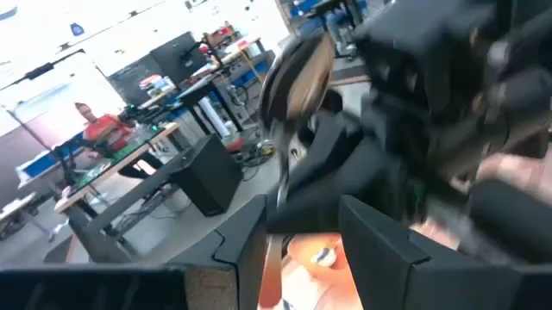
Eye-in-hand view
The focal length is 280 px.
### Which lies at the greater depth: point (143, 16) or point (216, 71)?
For point (143, 16) versus point (216, 71), the deeper object is point (143, 16).

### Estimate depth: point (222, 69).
In this image, the depth of point (222, 69) is roughly 3.303 m.

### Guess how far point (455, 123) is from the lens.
In camera coordinates, point (455, 123) has a depth of 0.142 m.

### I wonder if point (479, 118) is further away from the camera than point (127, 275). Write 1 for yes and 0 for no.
1

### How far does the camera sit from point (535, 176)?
Relative to the camera, point (535, 176) sits at a depth of 0.438 m.

